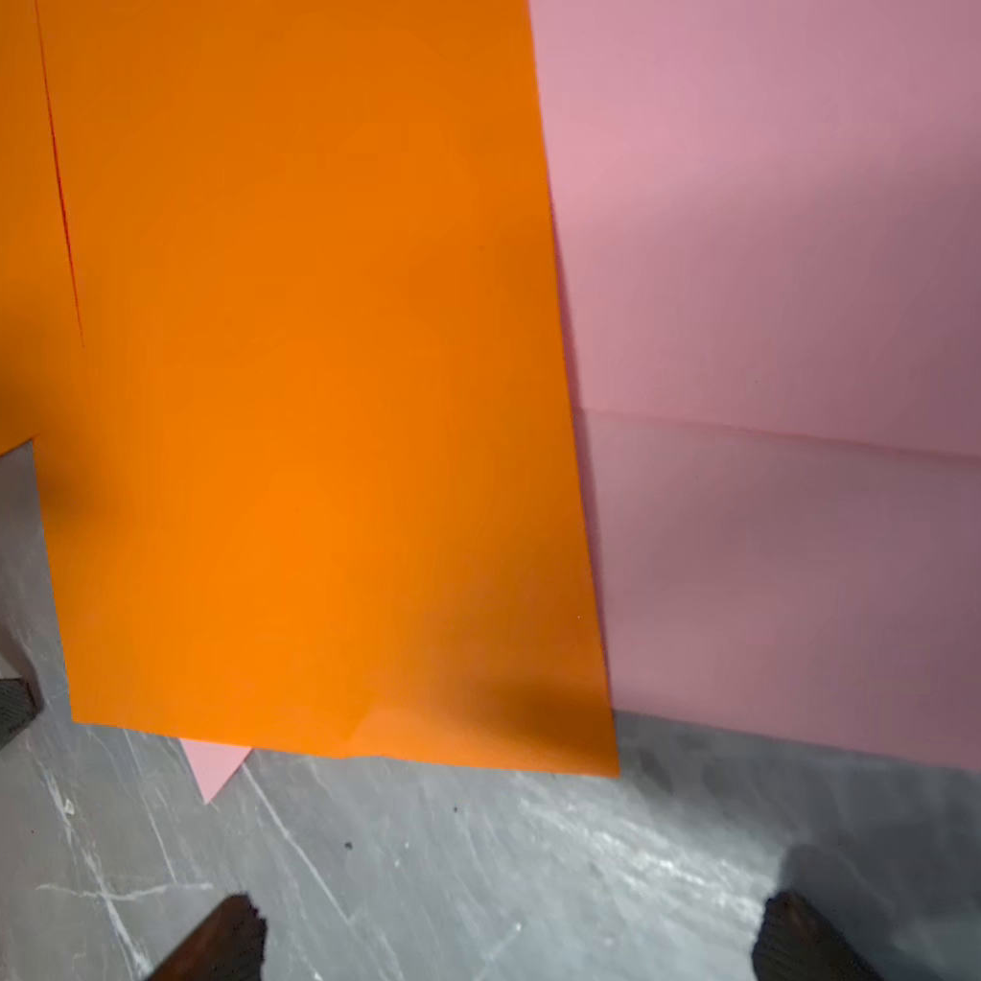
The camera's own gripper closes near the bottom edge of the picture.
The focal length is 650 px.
how far do I still have to push forward to be even with the orange sheet seen at 311,493 77 mm.
vertical gripper-frame offset to the orange sheet seen at 311,493? 35 mm up.
For alignment with the orange sheet seen at 311,493, would you move the gripper left or right? Left.
